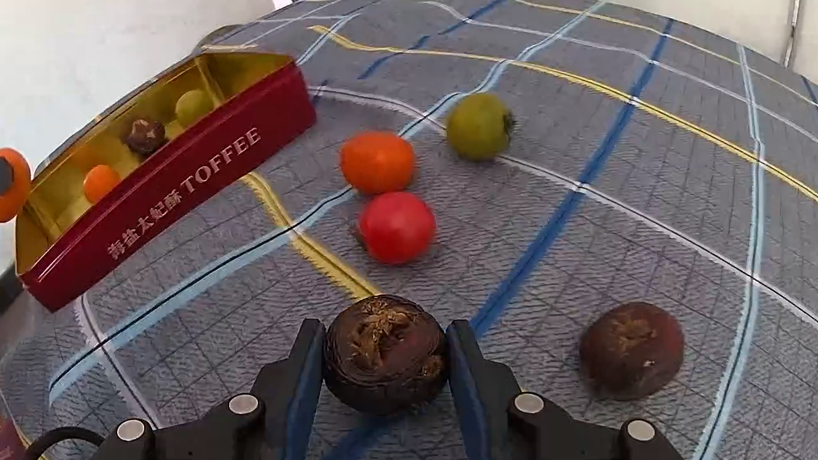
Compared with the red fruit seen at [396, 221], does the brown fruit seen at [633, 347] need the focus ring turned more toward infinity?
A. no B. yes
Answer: A
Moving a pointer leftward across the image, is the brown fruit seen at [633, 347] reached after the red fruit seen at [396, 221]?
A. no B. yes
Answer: A
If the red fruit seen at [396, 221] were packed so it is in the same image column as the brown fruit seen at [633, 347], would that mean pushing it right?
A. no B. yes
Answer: B
